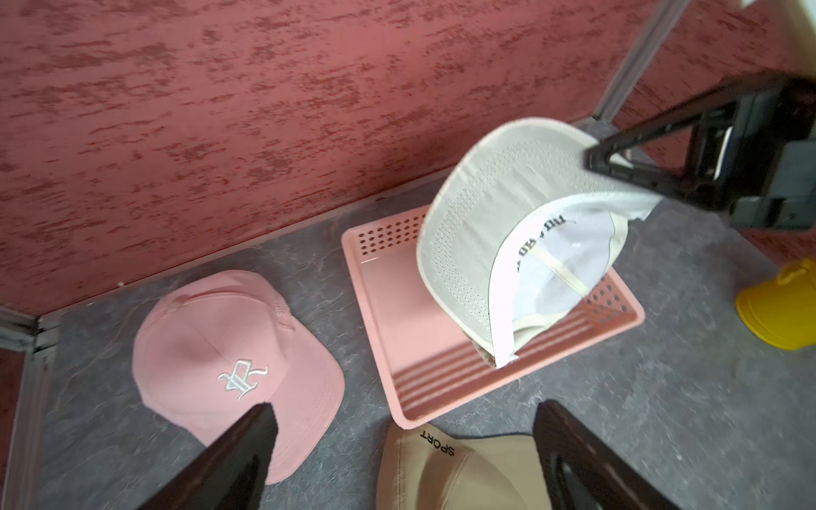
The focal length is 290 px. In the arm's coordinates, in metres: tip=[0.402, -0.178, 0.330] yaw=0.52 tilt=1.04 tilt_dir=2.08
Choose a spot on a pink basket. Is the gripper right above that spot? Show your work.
Pink basket: at (411, 419)
Spot straight below the gripper: (401, 439)
Error right in the picture ≈ 0.009 m
Error up in the picture ≈ 0.016 m
Picture right, in the arm's axes = (cos(yaw), sin(yaw)) = (cos(0.52), sin(0.52)) = (0.868, 0.497)
Picture up, in the arm's axes = (-sin(yaw), cos(yaw)) = (-0.497, 0.868)
Move = error right × picture right + error up × picture up = 0.009 × (0.868, 0.497) + 0.016 × (-0.497, 0.868) = (0.000, 0.018) m
Target = tip + move = (0.402, -0.178) + (0.000, 0.018) = (0.402, -0.160) m
Length of the move = √(0.000² + 0.018²) = 0.018 m
Lined up (within 0.02 m)? 0.018 < 0.02, so yes
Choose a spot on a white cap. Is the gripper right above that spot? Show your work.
White cap: at (507, 247)
Spot straight below the gripper: (401, 439)
Error right in the picture ≈ 0.093 m
Error up in the picture ≈ 0.134 m
Picture right, in the arm's axes = (cos(yaw), sin(yaw)) = (cos(0.52), sin(0.52)) = (0.868, 0.497)
Picture up, in the arm's axes = (-sin(yaw), cos(yaw)) = (-0.497, 0.868)
Move = error right × picture right + error up × picture up = 0.093 × (0.868, 0.497) + 0.134 × (-0.497, 0.868) = (0.014, 0.163) m
Target = tip + move = (0.402, -0.178) + (0.014, 0.163) = (0.416, -0.015) m
Length of the move = √(0.014² + 0.163²) = 0.164 m
Lined up (within 0.02 m)? 0.164 ≥ 0.02, so no
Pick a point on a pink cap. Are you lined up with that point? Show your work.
Pink cap: at (230, 344)
Spot straight below the gripper: (401, 439)
Error right in the picture ≈ -0.196 m
Error up in the picture ≈ 0.085 m
Picture right, in the arm's axes = (cos(yaw), sin(yaw)) = (cos(0.52), sin(0.52)) = (0.868, 0.497)
Picture up, in the arm's axes = (-sin(yaw), cos(yaw)) = (-0.497, 0.868)
Move = error right × picture right + error up × picture up = -0.196 × (0.868, 0.497) + 0.085 × (-0.497, 0.868) = (-0.212, -0.024) m
Target = tip + move = (0.402, -0.178) + (-0.212, -0.024) = (0.190, -0.202) m
Length of the move = √((-0.212)² + (-0.024)²) = 0.213 m
Lined up (within 0.02 m)? 0.213 ≥ 0.02, so no
